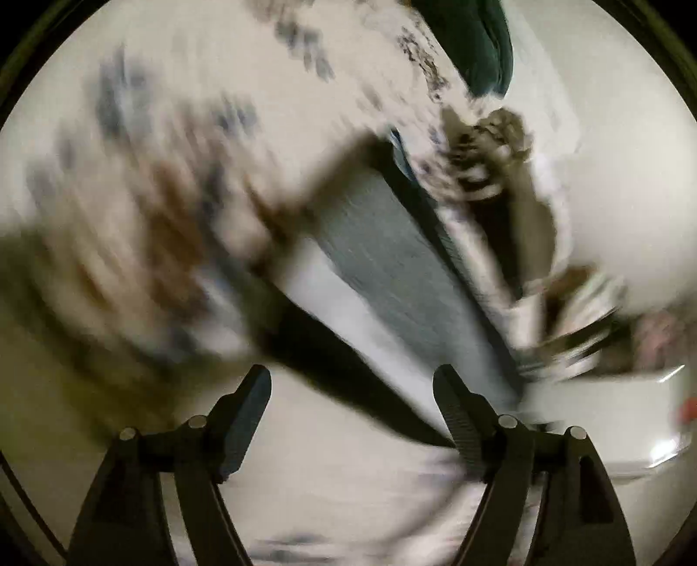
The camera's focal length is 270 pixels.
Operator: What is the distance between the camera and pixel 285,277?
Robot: 13.7 cm.
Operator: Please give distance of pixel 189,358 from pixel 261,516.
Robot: 10.0 cm.
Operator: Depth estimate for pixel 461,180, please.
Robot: 33.3 cm.
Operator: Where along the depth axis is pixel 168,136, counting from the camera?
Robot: 8.9 cm.
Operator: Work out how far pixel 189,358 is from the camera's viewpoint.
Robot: 9.9 cm.
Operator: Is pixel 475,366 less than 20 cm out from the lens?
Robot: No.
